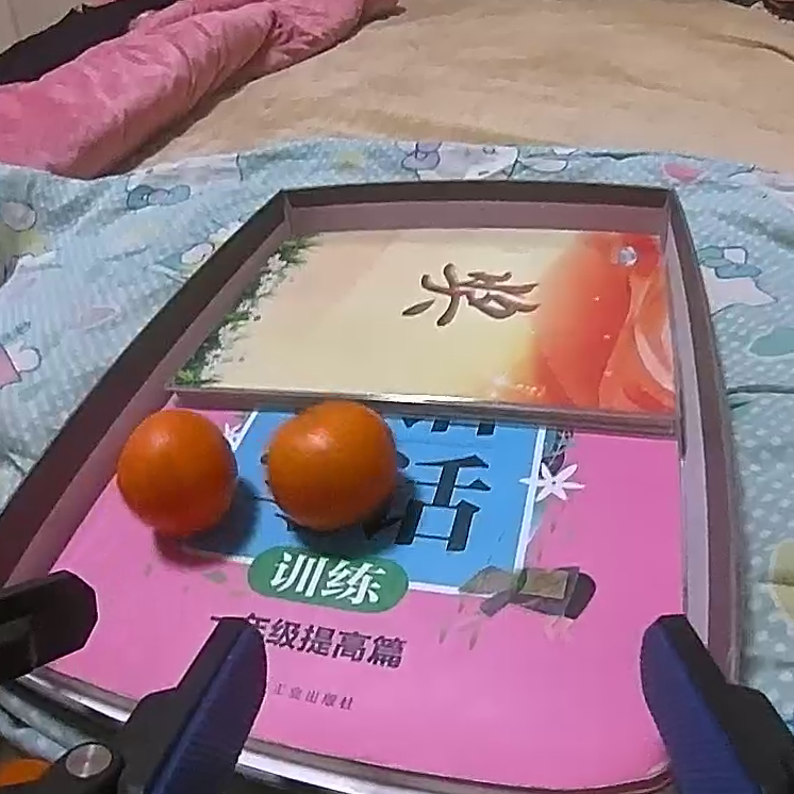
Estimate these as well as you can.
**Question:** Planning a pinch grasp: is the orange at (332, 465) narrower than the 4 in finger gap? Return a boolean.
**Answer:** True

